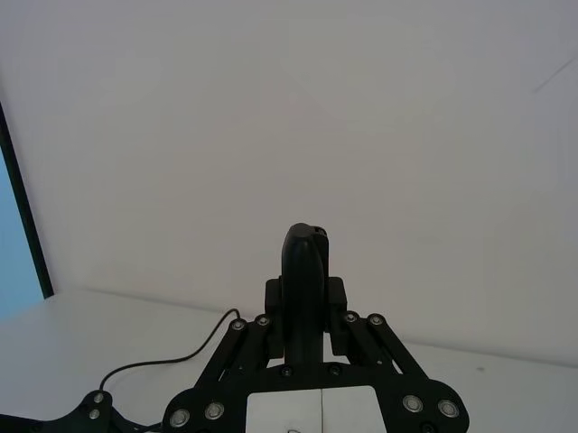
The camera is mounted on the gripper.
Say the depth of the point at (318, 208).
489 millimetres.
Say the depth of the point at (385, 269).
485 millimetres.
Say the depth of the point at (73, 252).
706 millimetres.
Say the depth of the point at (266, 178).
503 millimetres.
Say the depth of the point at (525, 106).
378 millimetres.
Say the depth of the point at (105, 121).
573 millimetres.
